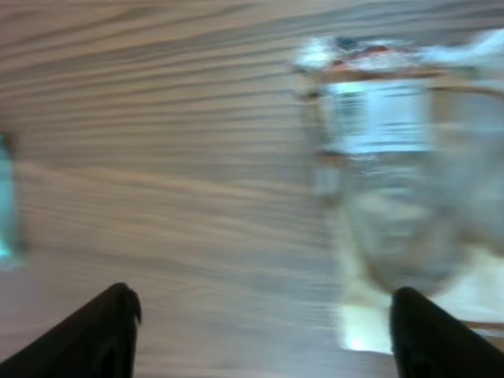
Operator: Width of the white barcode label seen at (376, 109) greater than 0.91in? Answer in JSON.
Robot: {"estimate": true}
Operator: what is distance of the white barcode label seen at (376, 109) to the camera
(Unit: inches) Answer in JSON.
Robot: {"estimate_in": 7.8}
